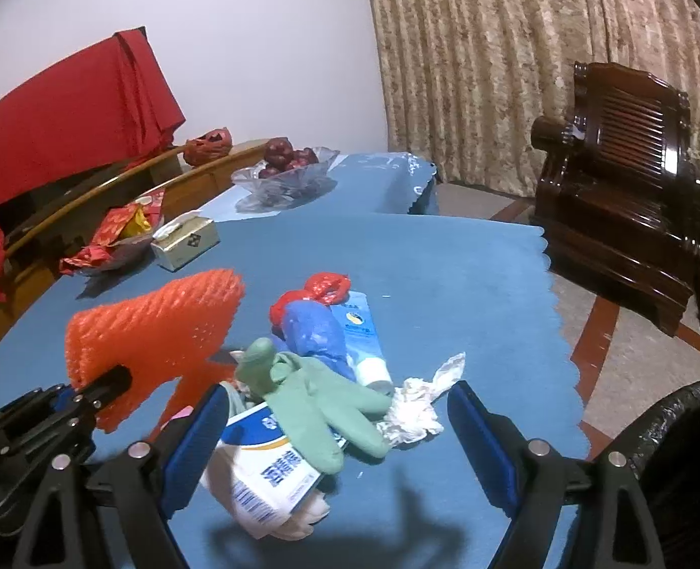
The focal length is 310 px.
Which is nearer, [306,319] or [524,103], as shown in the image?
[306,319]

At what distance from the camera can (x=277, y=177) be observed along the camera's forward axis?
0.604 metres

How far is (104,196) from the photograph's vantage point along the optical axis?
989 millimetres

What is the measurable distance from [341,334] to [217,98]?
1.794m

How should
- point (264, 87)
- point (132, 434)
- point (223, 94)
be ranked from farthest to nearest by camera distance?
point (264, 87) > point (223, 94) > point (132, 434)

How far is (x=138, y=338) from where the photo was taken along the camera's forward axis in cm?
15.4

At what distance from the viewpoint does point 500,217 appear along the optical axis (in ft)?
5.287

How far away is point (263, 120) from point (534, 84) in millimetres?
1726

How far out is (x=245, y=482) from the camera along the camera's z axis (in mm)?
107

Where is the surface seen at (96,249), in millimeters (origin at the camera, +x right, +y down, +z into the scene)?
(-545, -84, 499)

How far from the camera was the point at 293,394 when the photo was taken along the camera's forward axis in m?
0.174

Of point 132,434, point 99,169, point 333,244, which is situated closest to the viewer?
point 132,434

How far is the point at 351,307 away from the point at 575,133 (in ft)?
5.307

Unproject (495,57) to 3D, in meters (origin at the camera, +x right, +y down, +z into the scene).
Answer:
(0.951, -1.484, 1.439)

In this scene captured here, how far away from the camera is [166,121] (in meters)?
1.047

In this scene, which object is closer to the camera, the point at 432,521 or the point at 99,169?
the point at 432,521

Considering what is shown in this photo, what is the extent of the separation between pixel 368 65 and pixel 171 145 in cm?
172.2

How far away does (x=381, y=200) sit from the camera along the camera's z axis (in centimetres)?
63.0

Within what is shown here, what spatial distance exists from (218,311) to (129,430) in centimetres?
19.4

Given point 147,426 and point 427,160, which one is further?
point 427,160

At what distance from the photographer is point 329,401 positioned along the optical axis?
19.0cm

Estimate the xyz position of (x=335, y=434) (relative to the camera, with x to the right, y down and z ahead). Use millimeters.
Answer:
(-9, 96, 184)

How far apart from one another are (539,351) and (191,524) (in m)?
0.334
